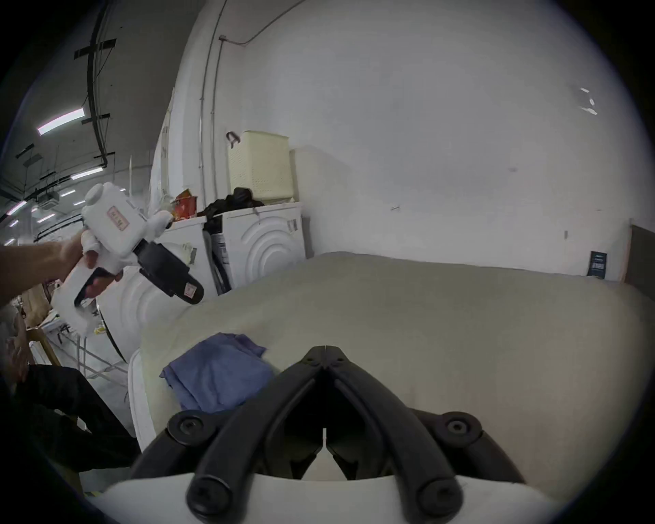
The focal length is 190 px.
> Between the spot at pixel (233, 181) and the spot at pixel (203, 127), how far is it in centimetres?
Straight line: 91.1 cm.
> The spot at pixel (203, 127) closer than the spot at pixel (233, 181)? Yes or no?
No
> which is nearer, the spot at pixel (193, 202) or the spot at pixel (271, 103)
I'd say the spot at pixel (193, 202).
